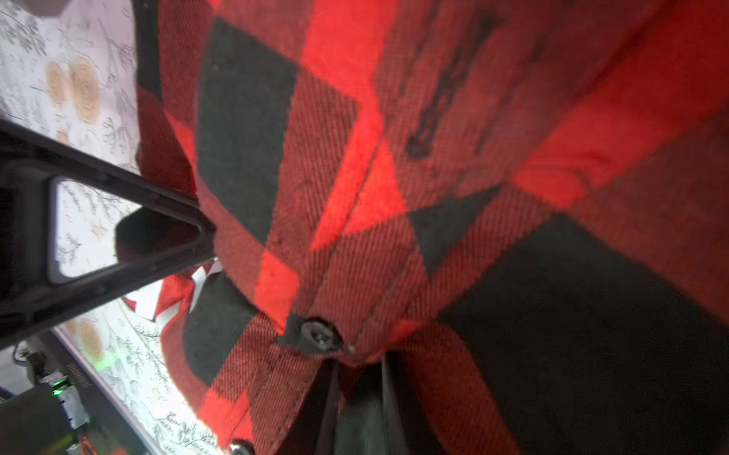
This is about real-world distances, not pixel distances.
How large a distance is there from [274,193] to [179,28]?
0.051m

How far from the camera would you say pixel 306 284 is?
77 millimetres

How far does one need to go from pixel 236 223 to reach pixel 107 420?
28.7 centimetres

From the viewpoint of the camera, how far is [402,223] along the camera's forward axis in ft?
0.208

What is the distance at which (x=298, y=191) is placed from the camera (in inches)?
2.64

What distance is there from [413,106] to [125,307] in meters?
0.247

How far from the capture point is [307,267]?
75mm

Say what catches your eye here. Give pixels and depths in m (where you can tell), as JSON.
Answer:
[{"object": "dark button", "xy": [320, 334], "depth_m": 0.082}, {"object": "shirt", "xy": [435, 156]}]

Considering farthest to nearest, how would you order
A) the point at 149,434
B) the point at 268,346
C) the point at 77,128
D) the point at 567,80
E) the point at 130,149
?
the point at 149,434, the point at 77,128, the point at 130,149, the point at 268,346, the point at 567,80

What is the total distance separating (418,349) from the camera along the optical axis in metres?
0.081

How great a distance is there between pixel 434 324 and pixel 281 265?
0.161 ft

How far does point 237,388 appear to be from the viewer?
10.4 centimetres

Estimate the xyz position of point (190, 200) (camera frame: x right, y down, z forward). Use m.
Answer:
(-0.060, -0.009, 0.089)

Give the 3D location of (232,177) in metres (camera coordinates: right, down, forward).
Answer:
(-0.038, -0.013, 0.074)

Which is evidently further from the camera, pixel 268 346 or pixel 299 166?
pixel 268 346

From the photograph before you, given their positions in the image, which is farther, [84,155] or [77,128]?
[77,128]

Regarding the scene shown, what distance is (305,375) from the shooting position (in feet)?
0.306

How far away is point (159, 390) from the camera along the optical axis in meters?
0.192
